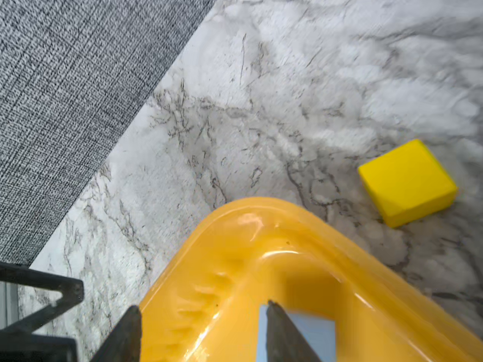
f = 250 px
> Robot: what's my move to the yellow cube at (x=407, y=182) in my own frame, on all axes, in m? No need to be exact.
Right by 0.10 m, up by 0.03 m, forward by 0.05 m.
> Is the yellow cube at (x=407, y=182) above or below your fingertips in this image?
Above.
